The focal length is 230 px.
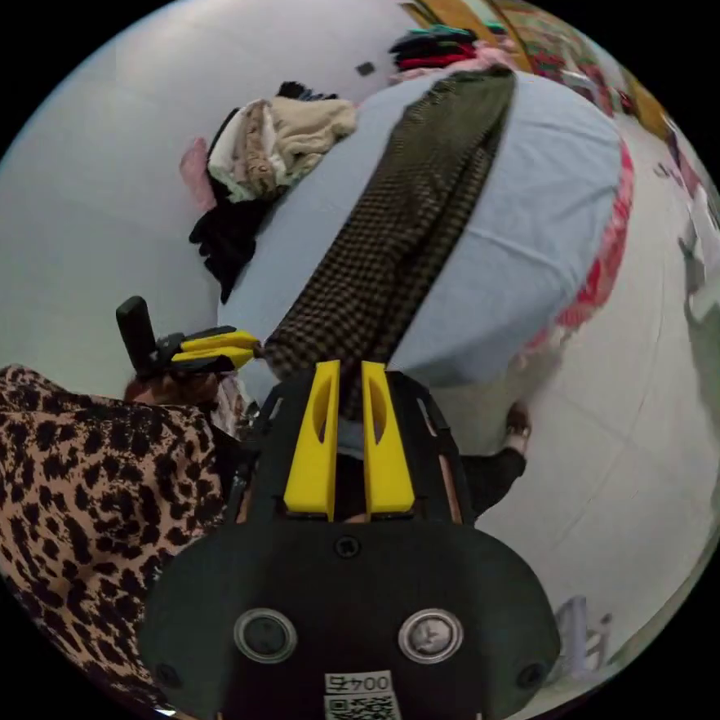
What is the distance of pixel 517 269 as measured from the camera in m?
0.301

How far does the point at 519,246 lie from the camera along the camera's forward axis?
304 millimetres

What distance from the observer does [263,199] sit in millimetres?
927

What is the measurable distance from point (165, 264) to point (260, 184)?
2.797 feet

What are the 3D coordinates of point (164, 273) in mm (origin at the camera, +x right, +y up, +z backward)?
(-1238, 579, -1079)

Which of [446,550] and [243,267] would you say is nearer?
[446,550]

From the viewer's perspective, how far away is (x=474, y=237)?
0.352 meters

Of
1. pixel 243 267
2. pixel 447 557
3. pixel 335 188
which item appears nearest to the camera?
pixel 447 557

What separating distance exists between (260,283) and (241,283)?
19.9 cm

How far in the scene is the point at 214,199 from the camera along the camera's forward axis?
2.551ft

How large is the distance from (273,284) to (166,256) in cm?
108.2

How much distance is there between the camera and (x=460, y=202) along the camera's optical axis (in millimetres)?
366

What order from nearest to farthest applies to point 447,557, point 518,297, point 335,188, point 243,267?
point 447,557 → point 518,297 → point 335,188 → point 243,267

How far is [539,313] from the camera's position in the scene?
0.915 feet

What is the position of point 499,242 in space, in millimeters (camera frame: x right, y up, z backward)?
(240, 206, -326)

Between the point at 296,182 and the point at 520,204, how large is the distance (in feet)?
3.220

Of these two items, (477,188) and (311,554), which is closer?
(311,554)

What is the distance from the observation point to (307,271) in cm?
60.6

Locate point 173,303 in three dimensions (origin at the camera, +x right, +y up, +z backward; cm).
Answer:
(-123.9, 40.5, -119.6)

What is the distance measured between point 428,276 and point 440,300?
5.1cm

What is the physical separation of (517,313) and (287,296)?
567 millimetres

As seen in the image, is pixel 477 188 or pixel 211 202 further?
pixel 211 202

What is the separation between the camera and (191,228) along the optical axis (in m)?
1.068
